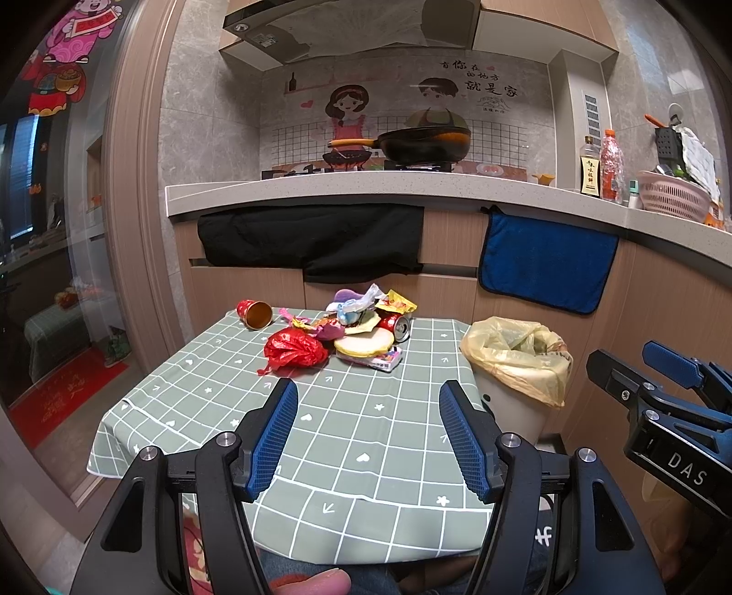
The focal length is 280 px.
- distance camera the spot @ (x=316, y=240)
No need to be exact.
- 65 cm
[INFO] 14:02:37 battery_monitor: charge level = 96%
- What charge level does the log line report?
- 96%
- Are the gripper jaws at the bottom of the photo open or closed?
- The gripper jaws are open.
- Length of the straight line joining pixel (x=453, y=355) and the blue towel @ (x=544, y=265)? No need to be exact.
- 32 cm
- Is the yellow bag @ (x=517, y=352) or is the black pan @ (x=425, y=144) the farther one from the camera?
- the black pan
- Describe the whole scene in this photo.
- A kitchen is seen from behind gripper jaws, with a cloth-covered table holding a pile of wrappers, a can and other rubbish. A lined bin stands to the right of the table. Behind it, a pan, bottles and a basket sit on a counter beneath a wall decorated with cartoon figures.
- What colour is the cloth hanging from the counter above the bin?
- The cloth is blue.
